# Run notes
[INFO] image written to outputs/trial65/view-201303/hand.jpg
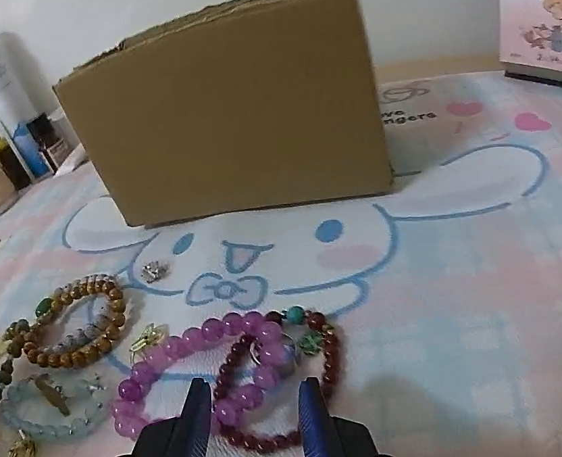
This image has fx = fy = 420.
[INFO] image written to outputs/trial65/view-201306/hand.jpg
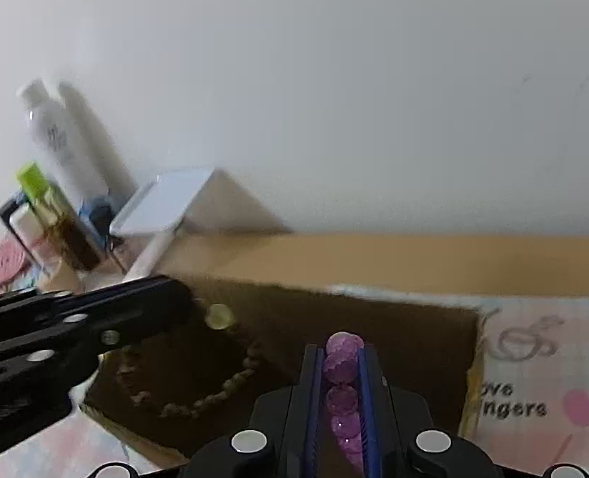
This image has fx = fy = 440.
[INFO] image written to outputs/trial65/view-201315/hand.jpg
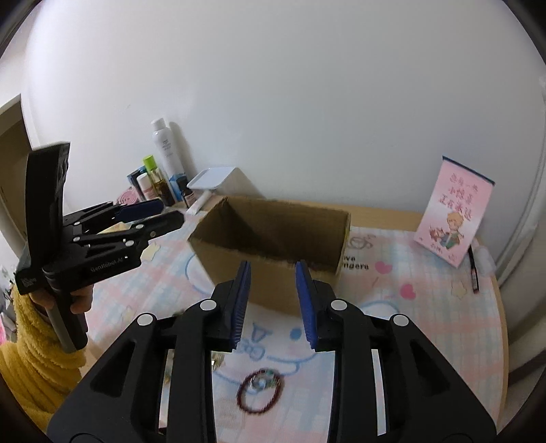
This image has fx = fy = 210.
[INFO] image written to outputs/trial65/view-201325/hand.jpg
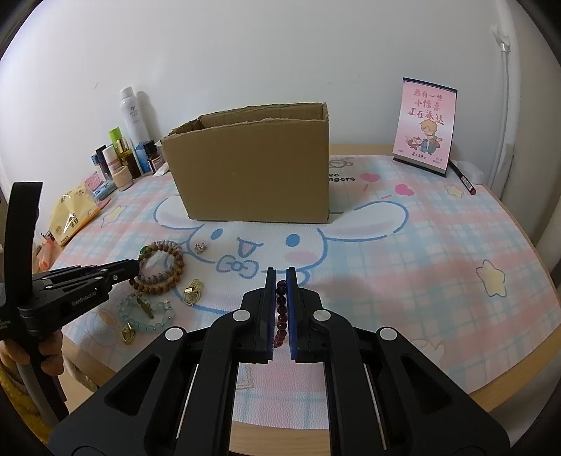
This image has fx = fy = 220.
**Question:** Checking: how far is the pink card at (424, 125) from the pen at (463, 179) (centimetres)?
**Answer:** 11.6cm

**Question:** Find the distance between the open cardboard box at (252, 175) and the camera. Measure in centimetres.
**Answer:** 20.9cm

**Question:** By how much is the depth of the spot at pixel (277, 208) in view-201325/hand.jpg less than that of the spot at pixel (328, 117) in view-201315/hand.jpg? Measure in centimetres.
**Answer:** 12.3cm

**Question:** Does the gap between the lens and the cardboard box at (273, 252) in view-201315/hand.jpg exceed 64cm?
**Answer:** no

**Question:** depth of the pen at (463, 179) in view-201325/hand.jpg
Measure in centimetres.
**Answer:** 26.6cm

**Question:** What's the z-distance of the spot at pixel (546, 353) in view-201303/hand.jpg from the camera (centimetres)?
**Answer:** 12.7cm

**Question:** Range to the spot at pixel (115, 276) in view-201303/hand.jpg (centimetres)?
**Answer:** 24.6cm

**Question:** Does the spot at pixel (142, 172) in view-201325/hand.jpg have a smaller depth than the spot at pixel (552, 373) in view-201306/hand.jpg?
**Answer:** no

